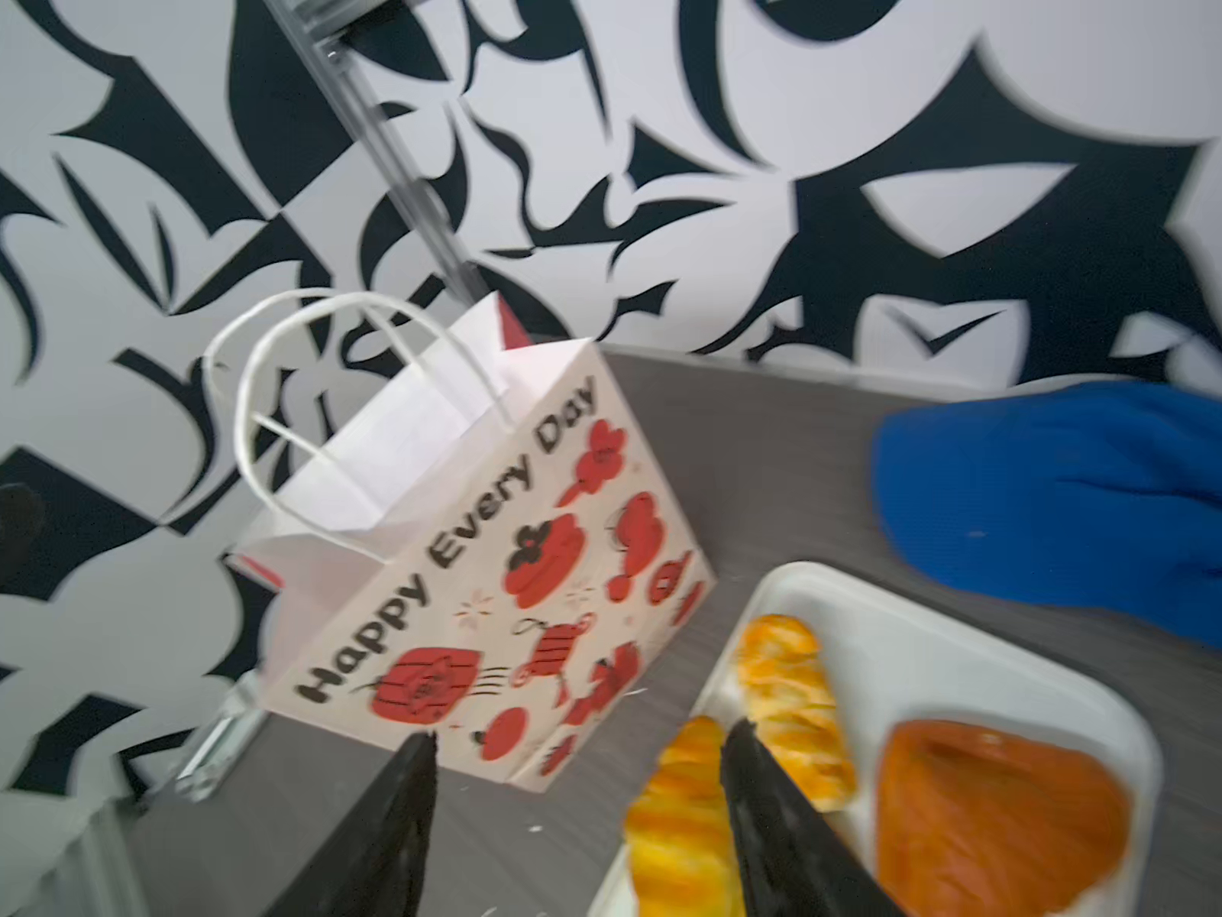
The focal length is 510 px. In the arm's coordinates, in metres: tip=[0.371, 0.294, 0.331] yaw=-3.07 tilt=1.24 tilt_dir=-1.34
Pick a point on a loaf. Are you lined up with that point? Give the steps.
Loaf: pixel (796, 698)
Where the gripper would land if lowered vertically: (788, 895)
Offset right in the image ≈ 0.033 m
Offset up in the image ≈ 0.088 m
Image right, in the arm's axes = (cos(yaw), sin(yaw)) = (cos(-3.07), sin(-3.07)) = (-0.997, -0.072)
Image up, in the arm's axes = (-sin(yaw), cos(yaw)) = (0.072, -0.997)
Move = offset right · image right + offset up · image up = 0.033 · (-0.997, -0.072) + 0.088 · (0.072, -0.997) = (-0.027, -0.090) m
Goal = tip + move = (0.371, 0.294) + (-0.027, -0.090) = (0.344, 0.204) m
Length of the move = √((-0.027)² + (-0.090)²) = 0.094 m
Lined up (within 0.02 m)? 0.094 ≥ 0.02, so no
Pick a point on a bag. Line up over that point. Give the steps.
Bag: pixel (454, 539)
Where the gripper would land if lowered vertically: (788, 895)
Offset right in the image ≈ -0.092 m
Offset up in the image ≈ 0.111 m
Image right, in the arm's axes = (cos(yaw), sin(yaw)) = (cos(-3.07), sin(-3.07)) = (-0.997, -0.072)
Image up, in the arm's axes = (-sin(yaw), cos(yaw)) = (0.072, -0.997)
Move = offset right · image right + offset up · image up = -0.092 · (-0.997, -0.072) + 0.111 · (0.072, -0.997) = (0.100, -0.104) m
Goal = tip + move = (0.371, 0.294) + (0.100, -0.104) = (0.471, 0.190) m
Length of the move = √(0.100² + (-0.104)²) = 0.144 m
Lined up before the move (within 0.02 m)? 0.144 ≥ 0.02, so no
